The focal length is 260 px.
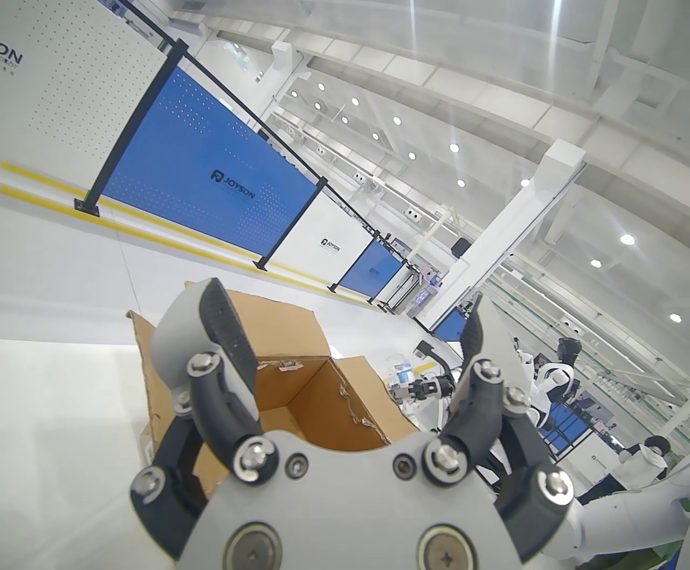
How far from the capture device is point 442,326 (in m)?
7.206

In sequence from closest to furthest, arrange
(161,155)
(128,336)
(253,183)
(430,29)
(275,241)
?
(128,336)
(161,155)
(253,183)
(275,241)
(430,29)

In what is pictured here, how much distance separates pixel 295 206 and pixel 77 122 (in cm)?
159.0

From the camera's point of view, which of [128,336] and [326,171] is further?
[326,171]

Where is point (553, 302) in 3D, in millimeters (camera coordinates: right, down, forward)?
(6388, 547, 7950)

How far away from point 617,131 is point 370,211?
659.4 cm

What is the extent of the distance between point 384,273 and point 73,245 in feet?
13.112

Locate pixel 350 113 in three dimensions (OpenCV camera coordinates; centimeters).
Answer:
(-3.3, -610.1, 896.5)

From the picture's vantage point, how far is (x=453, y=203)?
8486mm

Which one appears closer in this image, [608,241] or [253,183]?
[253,183]

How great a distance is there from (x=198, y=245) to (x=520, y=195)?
732.1 cm

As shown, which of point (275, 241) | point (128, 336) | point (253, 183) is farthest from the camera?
point (275, 241)

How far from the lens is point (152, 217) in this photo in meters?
1.958

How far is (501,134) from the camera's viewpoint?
7.059 metres

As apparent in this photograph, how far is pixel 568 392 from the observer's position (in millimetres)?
2332

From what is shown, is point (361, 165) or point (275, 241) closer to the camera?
point (275, 241)

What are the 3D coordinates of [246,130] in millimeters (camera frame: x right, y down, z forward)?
(-777, -1147, 1861)

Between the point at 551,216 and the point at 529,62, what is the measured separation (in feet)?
13.594

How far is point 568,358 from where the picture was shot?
7.651 ft

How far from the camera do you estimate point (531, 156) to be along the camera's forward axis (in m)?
6.890

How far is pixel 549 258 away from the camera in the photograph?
805.6 cm

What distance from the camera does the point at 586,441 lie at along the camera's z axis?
16.086 ft

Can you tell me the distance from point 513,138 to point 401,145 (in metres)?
3.432
